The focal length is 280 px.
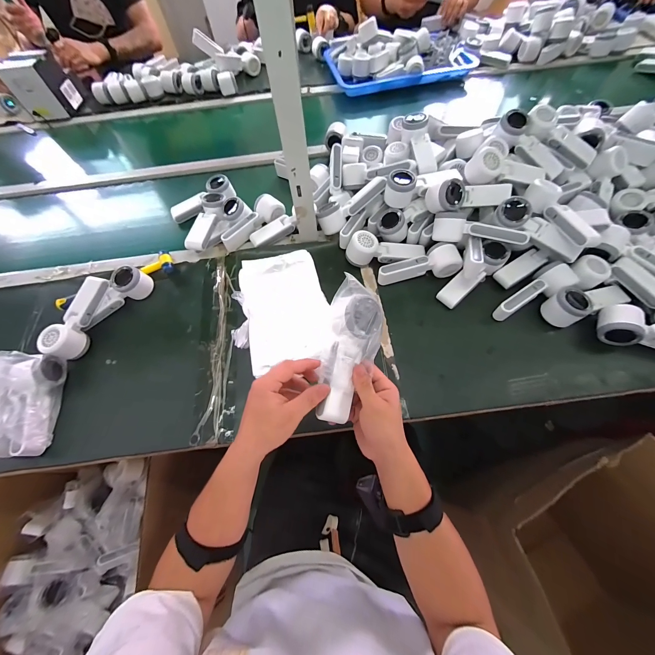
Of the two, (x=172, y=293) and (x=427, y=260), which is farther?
(x=172, y=293)

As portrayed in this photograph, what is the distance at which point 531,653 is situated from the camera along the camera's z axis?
0.575m

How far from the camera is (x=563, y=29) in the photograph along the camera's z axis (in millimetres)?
933

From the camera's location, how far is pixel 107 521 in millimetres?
672

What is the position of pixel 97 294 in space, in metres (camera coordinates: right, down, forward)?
(-0.464, -0.066, 0.565)

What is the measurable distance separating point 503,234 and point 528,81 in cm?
96.8

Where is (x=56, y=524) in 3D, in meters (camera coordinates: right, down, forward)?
(-0.647, 0.470, 0.668)

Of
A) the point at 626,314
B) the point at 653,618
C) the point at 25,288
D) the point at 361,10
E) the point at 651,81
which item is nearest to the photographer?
the point at 626,314

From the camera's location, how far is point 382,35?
93.9 centimetres

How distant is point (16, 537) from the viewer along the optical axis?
0.636 m

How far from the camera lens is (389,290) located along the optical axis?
0.585 meters

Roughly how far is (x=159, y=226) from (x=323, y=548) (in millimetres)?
2118

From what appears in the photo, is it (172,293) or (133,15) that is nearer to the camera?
(172,293)

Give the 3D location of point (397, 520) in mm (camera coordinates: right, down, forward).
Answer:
(88, 241, 349)

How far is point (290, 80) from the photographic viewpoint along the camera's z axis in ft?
1.252

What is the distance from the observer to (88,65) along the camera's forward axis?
1043 millimetres

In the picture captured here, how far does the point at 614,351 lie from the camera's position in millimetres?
508

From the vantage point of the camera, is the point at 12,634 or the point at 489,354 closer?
the point at 489,354

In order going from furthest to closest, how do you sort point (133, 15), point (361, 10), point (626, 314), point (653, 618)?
point (361, 10)
point (133, 15)
point (653, 618)
point (626, 314)

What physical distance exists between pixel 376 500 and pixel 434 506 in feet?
0.258

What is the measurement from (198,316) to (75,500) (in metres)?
0.569

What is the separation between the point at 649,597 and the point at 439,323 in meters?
0.998

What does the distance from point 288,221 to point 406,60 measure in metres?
0.775
